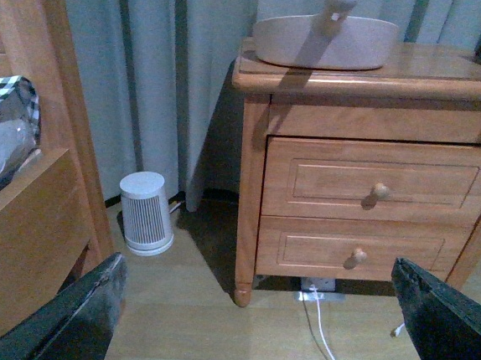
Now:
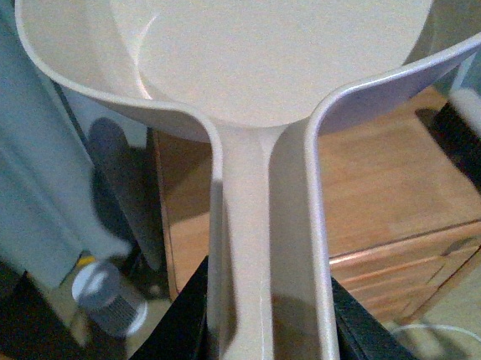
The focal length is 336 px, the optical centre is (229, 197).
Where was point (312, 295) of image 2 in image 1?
moved
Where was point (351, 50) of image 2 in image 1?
out of view
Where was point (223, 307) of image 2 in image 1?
moved
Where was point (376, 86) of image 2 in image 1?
out of view
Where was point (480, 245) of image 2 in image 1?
out of view
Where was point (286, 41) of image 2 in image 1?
out of view
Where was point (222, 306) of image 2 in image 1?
moved
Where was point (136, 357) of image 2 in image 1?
on the gripper
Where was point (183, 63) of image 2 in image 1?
out of view
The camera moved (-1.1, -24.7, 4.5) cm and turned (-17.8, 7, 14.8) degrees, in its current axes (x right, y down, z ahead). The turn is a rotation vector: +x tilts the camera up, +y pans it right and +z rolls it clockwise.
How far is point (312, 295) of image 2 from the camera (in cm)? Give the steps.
In image 1: it moved, so can't triangulate
Depth ≈ 7.3 cm
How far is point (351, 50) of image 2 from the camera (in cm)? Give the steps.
In image 1: out of view, so can't triangulate
Depth ≈ 16.7 cm
